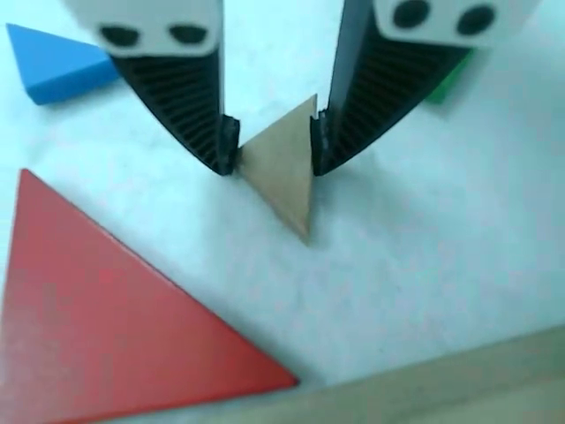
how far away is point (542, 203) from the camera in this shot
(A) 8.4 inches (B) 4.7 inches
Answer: B
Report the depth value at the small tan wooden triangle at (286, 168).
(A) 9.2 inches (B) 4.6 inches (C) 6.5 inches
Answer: B
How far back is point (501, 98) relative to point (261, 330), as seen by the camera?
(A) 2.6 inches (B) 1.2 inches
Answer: B
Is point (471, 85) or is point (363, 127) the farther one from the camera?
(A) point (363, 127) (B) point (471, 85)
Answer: B
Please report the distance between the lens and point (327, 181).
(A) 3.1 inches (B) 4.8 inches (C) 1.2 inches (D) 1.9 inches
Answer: B
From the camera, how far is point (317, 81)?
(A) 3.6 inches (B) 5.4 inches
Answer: B
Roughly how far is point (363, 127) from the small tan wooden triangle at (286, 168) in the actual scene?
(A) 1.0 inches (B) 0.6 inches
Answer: A
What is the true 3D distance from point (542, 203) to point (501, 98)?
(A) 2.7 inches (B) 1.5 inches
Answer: B
